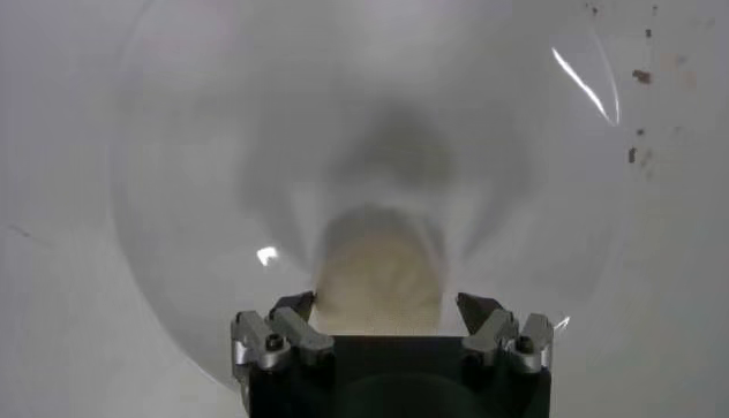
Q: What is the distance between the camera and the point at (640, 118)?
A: 26.8 cm
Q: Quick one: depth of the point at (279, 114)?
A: 23.5 cm
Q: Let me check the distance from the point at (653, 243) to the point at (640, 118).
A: 9.4 cm
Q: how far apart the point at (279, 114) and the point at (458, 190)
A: 12.7 cm
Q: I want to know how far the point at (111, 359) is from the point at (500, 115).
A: 30.1 cm
